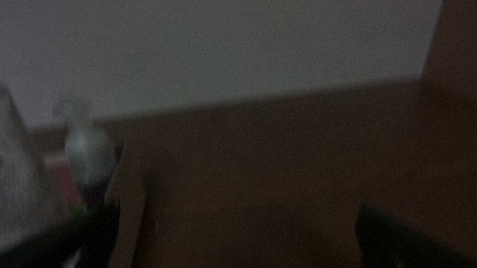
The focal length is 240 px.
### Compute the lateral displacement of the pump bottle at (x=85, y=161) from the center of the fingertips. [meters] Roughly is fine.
left by 0.15 m

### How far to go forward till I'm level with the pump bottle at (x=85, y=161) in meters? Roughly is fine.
0.13 m

